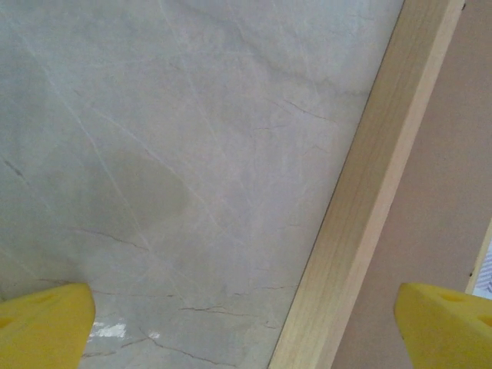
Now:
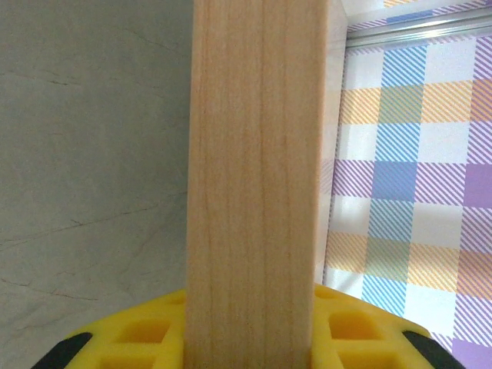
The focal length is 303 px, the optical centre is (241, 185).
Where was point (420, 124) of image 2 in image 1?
out of view
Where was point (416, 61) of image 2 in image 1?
out of view
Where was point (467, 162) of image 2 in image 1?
out of view
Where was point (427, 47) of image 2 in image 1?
out of view
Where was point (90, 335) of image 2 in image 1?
on the gripper
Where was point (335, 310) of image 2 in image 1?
on the gripper
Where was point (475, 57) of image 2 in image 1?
out of view
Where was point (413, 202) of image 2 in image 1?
out of view
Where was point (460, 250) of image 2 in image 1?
out of view
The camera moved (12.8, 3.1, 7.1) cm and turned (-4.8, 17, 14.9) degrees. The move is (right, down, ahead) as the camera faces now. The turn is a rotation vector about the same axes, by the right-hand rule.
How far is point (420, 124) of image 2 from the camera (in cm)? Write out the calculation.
Match in image 1: out of view, so can't triangulate
Depth by eye ≈ 65.9 cm
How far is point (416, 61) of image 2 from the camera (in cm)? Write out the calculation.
Match in image 1: out of view, so can't triangulate
Depth by eye ≈ 67.5 cm
